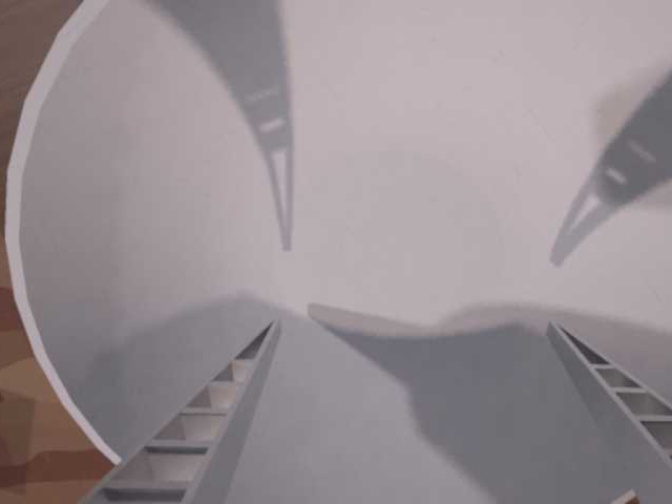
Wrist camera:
Give the depth of the bowl located at [400, 229] relative to the camera. [centimetres] 13.2 cm or so.
Guess how far the spot at pixel [411, 415] is from the lens. [centimetres] Maybe 15.2 cm.
What's the camera's distance to the spot at pixel [17, 467]? [centimetres] That's 19.3 cm.
Quick sanity check: the spot at pixel [323, 256] more than 9 cm out from the camera? Write 1 for yes and 0 for no. 1
How far is the spot at pixel [457, 76] from me, looking through this camera? [centimetres] That's 10.7 cm.
What's the range from the camera to the spot at pixel [361, 272]? [centimetres] It's 13.9 cm away.
Next, the distance between the spot at pixel [307, 324] and the bowl located at [400, 229]. [centimetres] Just about 4.9 cm.
